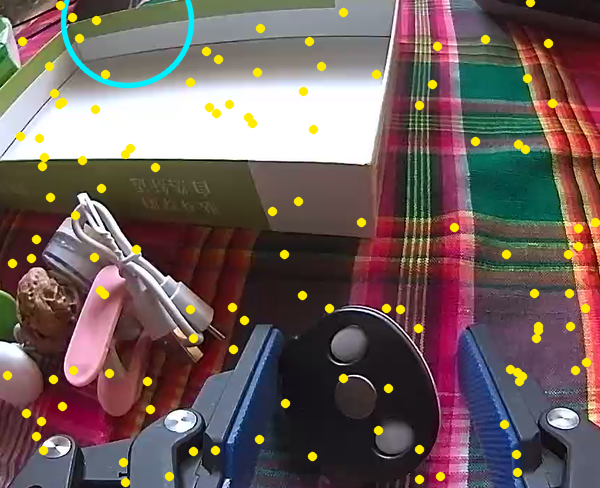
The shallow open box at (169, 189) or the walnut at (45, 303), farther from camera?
the shallow open box
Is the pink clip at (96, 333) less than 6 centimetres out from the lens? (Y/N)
N
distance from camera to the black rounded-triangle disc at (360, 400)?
10.1 centimetres
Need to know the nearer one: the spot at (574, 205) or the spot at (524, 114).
the spot at (574, 205)
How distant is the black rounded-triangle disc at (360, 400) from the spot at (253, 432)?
2.8 centimetres
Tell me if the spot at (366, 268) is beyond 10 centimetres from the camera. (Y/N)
Y
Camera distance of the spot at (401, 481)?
10.2 centimetres
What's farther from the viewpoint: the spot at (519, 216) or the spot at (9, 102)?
the spot at (9, 102)
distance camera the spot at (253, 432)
8.8 centimetres
